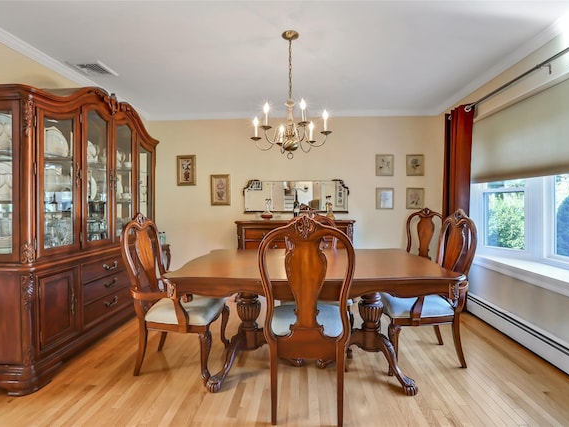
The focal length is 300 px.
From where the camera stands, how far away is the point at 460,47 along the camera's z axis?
234 cm

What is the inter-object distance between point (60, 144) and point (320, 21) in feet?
6.71

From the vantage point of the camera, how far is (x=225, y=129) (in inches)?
161

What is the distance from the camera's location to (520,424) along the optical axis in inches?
59.3

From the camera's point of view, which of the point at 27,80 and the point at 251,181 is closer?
the point at 27,80

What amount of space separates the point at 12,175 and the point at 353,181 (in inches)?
132

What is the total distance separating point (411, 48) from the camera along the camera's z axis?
235 cm

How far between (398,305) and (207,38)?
237cm

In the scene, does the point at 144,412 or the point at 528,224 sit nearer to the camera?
the point at 144,412

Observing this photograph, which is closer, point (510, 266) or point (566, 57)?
point (566, 57)

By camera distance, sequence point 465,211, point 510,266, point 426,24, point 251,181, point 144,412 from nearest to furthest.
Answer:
point 144,412
point 426,24
point 510,266
point 465,211
point 251,181

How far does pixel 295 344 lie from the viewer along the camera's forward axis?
1589 mm

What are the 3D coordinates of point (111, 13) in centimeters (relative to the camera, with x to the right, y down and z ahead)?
(-112, -130, 198)

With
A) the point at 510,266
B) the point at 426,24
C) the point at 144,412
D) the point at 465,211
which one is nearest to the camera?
the point at 144,412

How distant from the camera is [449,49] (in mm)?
2373

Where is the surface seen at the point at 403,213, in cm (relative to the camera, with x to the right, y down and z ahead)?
(159, 0, 393)

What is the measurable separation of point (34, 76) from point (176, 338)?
98.7 inches

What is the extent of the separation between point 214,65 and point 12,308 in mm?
2313

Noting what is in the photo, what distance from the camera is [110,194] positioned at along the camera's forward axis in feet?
8.99

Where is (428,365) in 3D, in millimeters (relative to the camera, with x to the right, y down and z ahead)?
(1031, 1087, 2094)

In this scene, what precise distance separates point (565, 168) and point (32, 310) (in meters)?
3.64

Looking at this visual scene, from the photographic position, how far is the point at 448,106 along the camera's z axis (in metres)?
3.60

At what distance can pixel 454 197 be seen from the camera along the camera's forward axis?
319 centimetres
